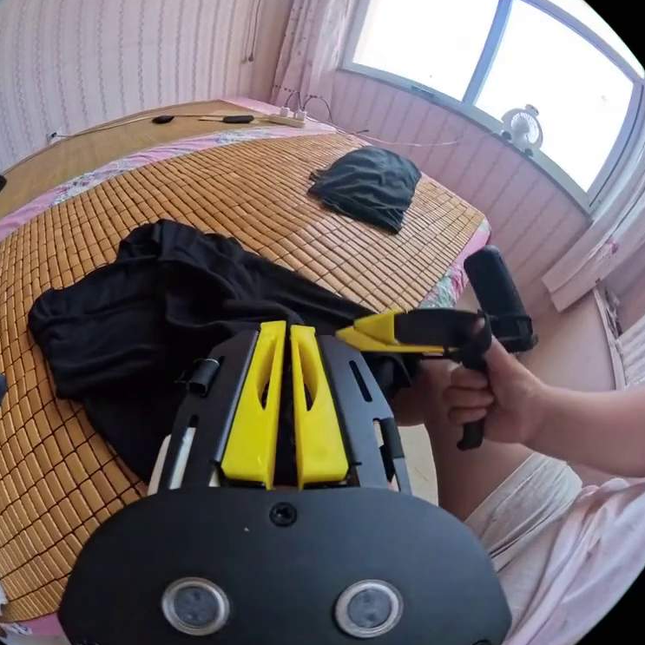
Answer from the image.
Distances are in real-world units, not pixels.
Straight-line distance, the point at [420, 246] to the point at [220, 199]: 18.8 inches.
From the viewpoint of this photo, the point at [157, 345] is 9.8 inches away.
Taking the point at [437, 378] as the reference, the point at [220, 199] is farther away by 5.2 inches.
